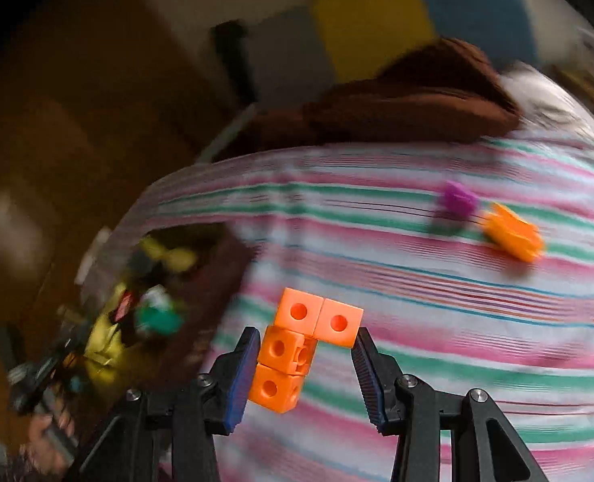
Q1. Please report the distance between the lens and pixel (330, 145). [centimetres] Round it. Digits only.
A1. 40

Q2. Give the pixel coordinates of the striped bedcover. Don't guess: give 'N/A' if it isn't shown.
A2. (468, 308)

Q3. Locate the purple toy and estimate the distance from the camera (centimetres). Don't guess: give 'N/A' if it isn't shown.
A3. (460, 199), 20 cm

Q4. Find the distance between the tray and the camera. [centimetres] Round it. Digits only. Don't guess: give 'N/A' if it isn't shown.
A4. 26

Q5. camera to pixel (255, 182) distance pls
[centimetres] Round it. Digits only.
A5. 42

